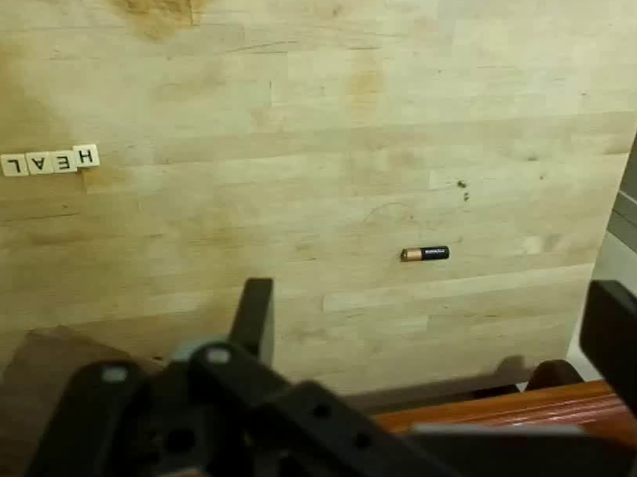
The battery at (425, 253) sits 617 mm from the camera.
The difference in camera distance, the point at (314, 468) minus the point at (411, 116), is -454 mm.
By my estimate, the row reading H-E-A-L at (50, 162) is 482 mm from the camera.
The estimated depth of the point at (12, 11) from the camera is 423 mm.
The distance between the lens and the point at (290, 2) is 463 mm.
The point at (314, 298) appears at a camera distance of 618 mm.
